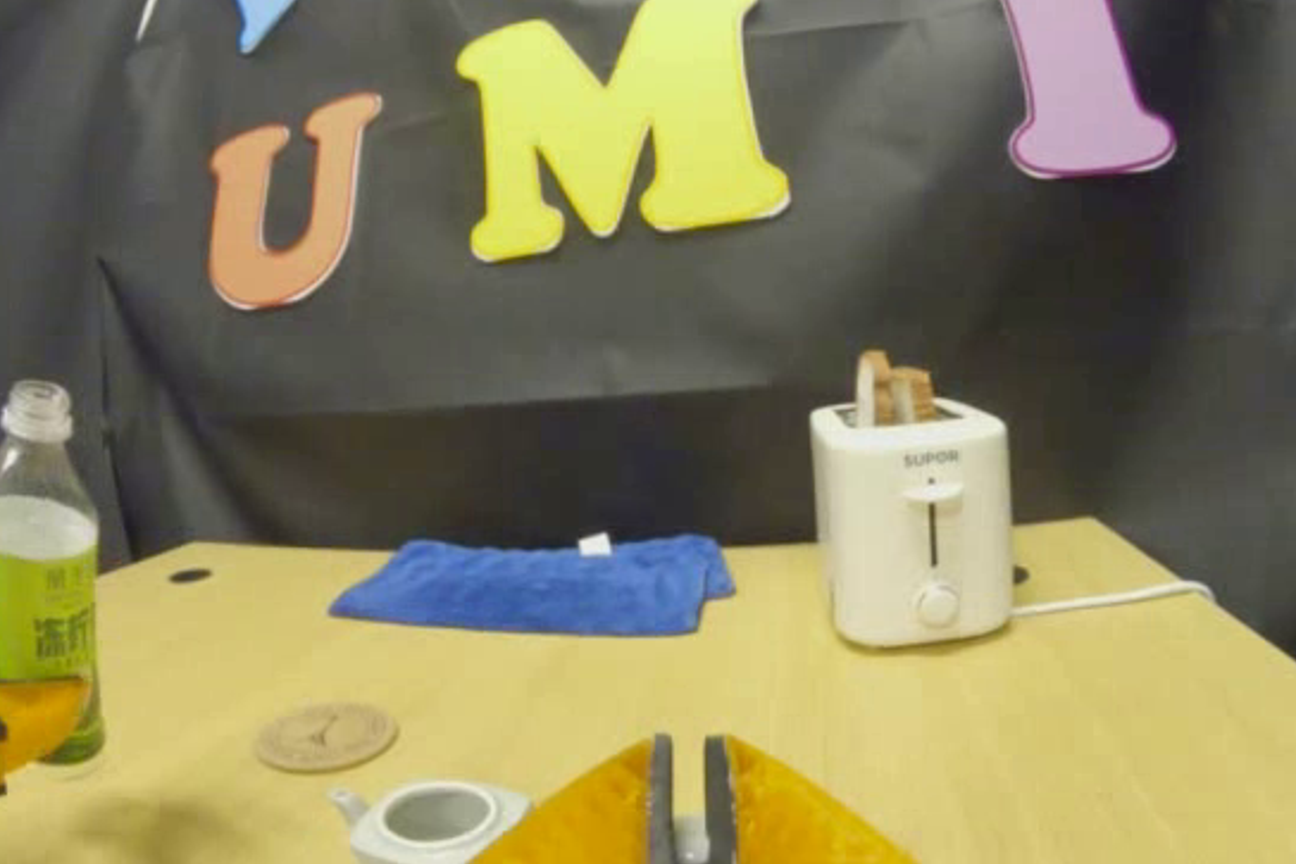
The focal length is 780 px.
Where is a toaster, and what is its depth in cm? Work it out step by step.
Location: (911, 479)
Endpoints: (817, 529), (1012, 515)
Span in the image = sqrt((1012 - 817)^2 + (529 - 515)^2) = 196 px
Physical span ≈ 13.3 cm
Depth = focal length * physical span / span in the image = 780 * 13.3 / 196 = 52.9 cm
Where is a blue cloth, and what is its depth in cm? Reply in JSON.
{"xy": [625, 591], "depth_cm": 67.7}
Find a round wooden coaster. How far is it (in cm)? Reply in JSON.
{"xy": [327, 734], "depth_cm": 42.9}
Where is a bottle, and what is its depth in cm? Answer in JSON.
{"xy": [32, 520], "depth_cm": 22.6}
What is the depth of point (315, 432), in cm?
97.4
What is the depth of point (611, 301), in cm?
81.1
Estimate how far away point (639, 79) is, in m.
0.753
